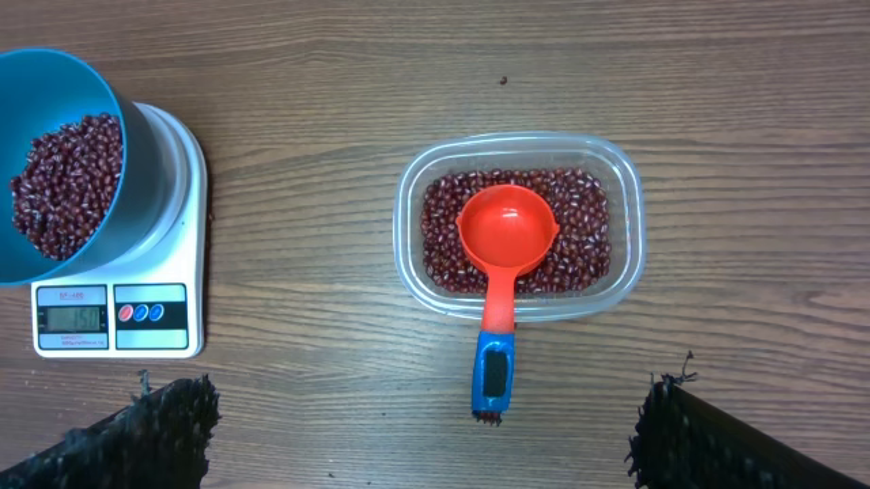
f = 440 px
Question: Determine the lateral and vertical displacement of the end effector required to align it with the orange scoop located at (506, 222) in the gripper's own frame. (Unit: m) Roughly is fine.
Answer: Shift 0.05 m to the right and 0.05 m down.

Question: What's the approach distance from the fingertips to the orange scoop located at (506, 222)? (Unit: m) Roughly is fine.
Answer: About 0.22 m along the axis.

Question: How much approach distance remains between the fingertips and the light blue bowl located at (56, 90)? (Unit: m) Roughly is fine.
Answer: Looks like 0.29 m.

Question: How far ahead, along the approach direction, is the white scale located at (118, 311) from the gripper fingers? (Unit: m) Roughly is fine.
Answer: 0.24 m or so.

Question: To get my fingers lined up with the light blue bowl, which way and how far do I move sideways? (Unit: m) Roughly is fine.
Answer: I'd say 0.30 m to the left.

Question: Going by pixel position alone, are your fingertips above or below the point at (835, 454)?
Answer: In the 2D image, the fingertips are above the point at (835, 454).

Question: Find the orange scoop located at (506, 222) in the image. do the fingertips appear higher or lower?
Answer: The fingertips are lower in the image.

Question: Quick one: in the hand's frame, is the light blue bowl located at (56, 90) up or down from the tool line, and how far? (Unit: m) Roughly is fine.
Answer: Go 0.04 m up.

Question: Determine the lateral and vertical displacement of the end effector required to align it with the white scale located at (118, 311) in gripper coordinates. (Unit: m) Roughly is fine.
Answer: The in-plane displacement from the gripper axis to the white scale located at (118, 311) amounts to 0.27 m to the left and 0.14 m down.

